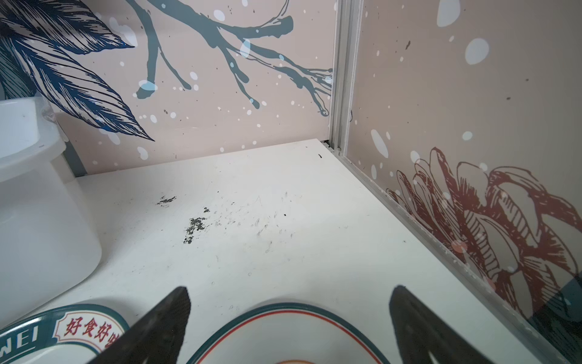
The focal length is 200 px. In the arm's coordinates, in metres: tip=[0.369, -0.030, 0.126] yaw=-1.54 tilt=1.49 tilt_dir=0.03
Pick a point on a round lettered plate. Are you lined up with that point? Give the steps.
Round lettered plate: at (67, 334)
Going straight down, the gripper lands: below the picture
Gap right in the picture ≈ -0.198 m
Gap up in the picture ≈ 0.036 m
Picture right, in the arm's axes = (cos(yaw), sin(yaw)) = (cos(-1.54), sin(-1.54)) = (0.031, -1.000)
Picture up, in the arm's axes = (-sin(yaw), cos(yaw)) = (1.000, 0.031)
Move = gap right × picture right + gap up × picture up = -0.198 × (0.031, -1.000) + 0.036 × (1.000, 0.031) = (0.030, 0.199) m
Goal = tip + move = (0.369, -0.030) + (0.030, 0.199) = (0.399, 0.169) m
Distance to move = √(0.030² + 0.199²) = 0.201 m
Lined up (within 0.02 m)? 0.201 ≥ 0.02, so no
